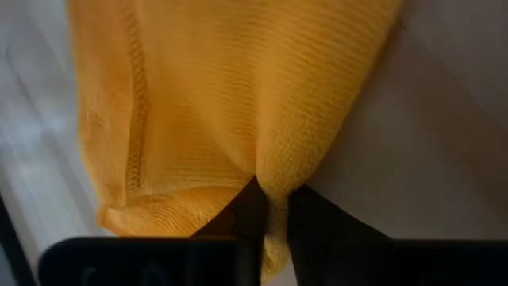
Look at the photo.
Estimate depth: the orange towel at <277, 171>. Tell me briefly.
9.5 cm.
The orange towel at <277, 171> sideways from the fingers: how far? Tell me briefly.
0.2 cm to the left, more or less.
